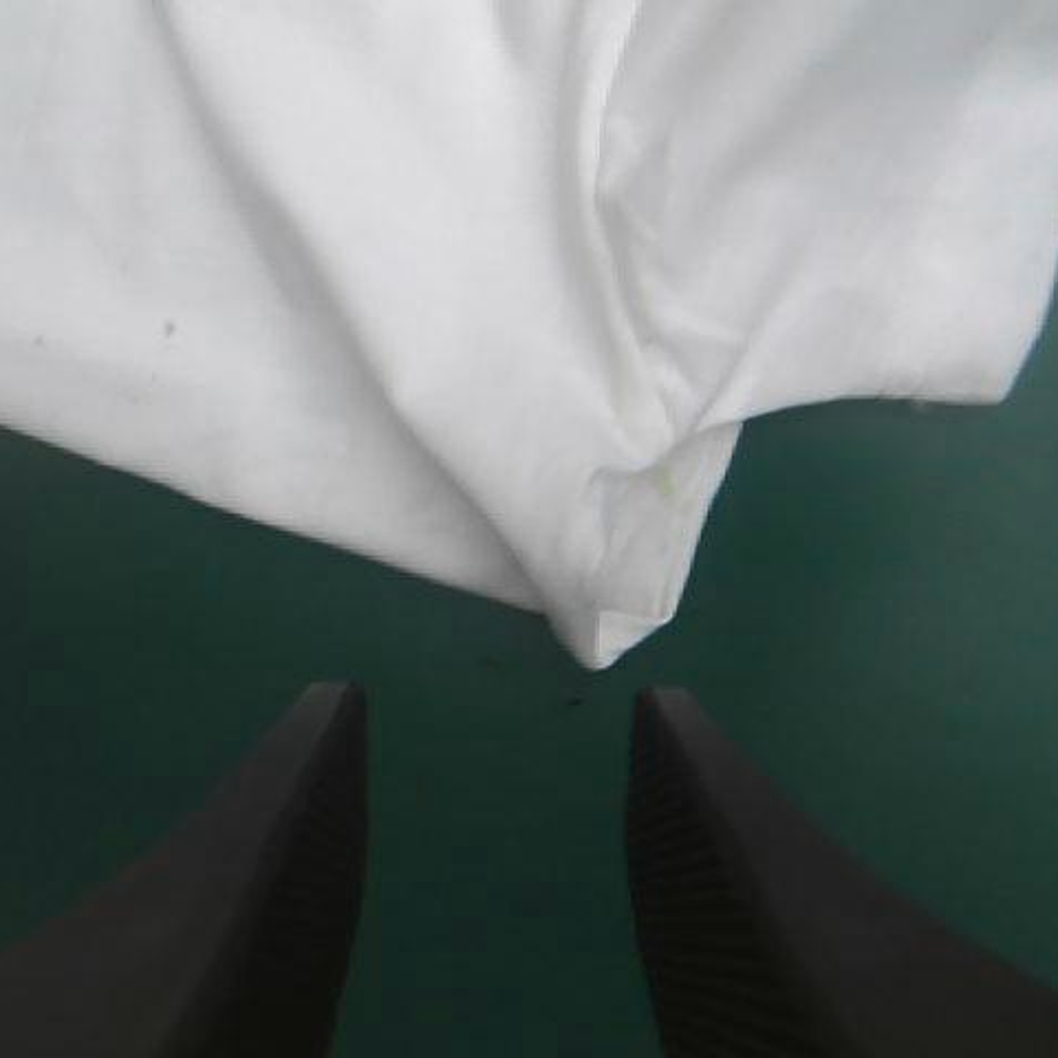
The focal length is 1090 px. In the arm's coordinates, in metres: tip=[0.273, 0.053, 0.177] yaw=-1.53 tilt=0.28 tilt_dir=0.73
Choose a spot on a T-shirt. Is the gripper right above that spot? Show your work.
T-shirt: at (446, 243)
Where the gripper would land: (568, 599)
Gap right in the picture: about -0.026 m
Gap up in the picture: about 0.064 m
Picture right, in the arm's axes = (cos(yaw), sin(yaw)) = (cos(-1.53), sin(-1.53)) = (0.041, -0.999)
Picture up, in the arm's axes = (-sin(yaw), cos(yaw)) = (0.999, 0.041)
Move = gap right * picture right + gap up * picture up = -0.026 * (0.041, -0.999) + 0.064 * (0.999, 0.041) = (0.063, 0.029) m
Goal = tip + move = (0.273, 0.053) + (0.063, 0.029) = (0.336, 0.082) m
Distance to move = sqrt(0.063^2 + 0.029^2) = 0.069 m
Lined up (within 0.02 m)? 0.069 >= 0.02, so no
